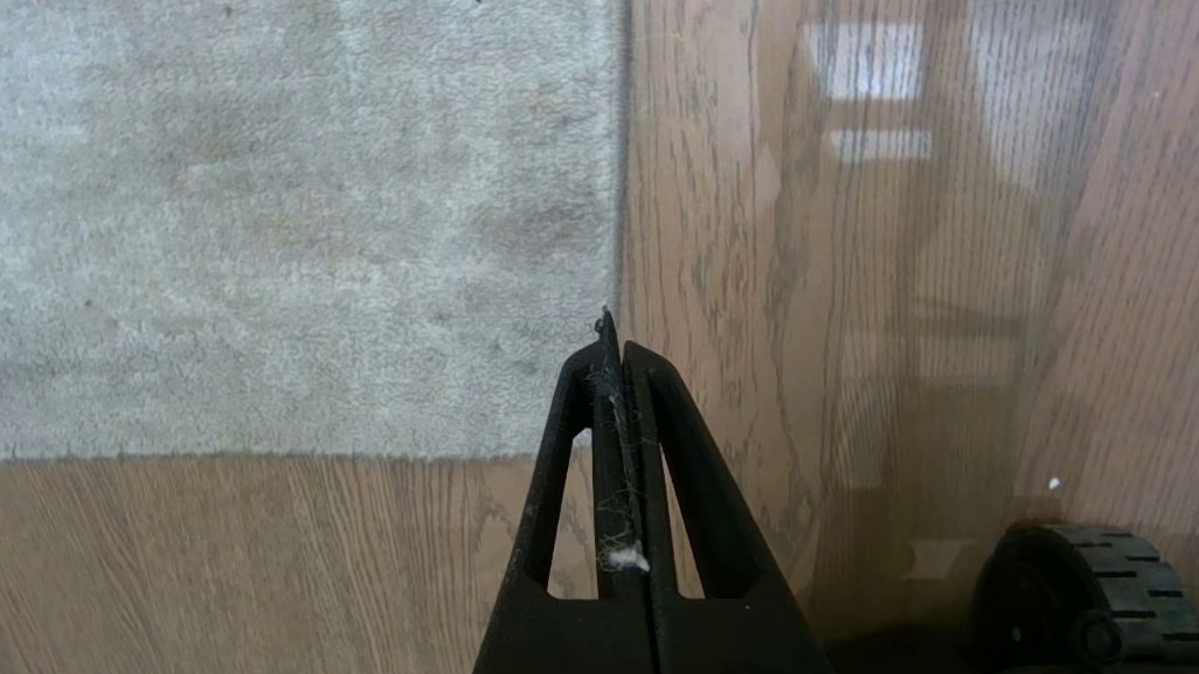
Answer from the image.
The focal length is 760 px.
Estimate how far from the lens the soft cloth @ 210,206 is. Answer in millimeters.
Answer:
453
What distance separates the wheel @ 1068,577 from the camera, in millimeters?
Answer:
466
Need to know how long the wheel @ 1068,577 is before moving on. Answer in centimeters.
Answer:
12.8
